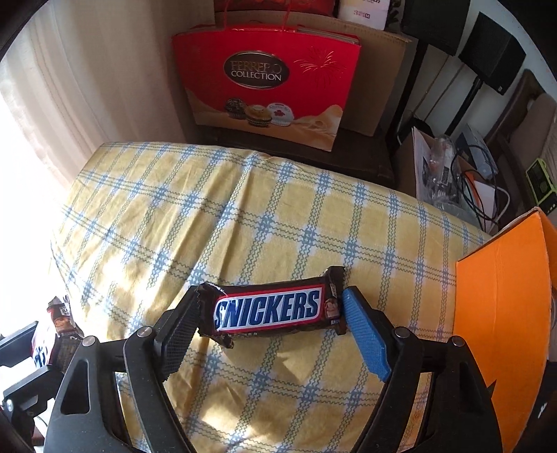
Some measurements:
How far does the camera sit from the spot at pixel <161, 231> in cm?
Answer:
13.4
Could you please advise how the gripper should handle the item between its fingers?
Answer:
Close the fingers gently on its two ends, so that the wrapper isn't torn and the contents aren't crushed.
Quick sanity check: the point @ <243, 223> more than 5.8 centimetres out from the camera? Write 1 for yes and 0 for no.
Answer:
1
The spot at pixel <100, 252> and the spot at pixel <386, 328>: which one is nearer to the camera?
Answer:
spot at pixel <386, 328>
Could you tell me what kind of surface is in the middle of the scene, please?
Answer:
A beige and blue checked cloth
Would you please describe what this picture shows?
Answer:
Two dark gripper fingers are on either side of a Snickers bar above a checked cloth, with a red box at the back, an orange object on the right and part of another wrapped item on the left.
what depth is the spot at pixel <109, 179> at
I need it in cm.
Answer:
15.7
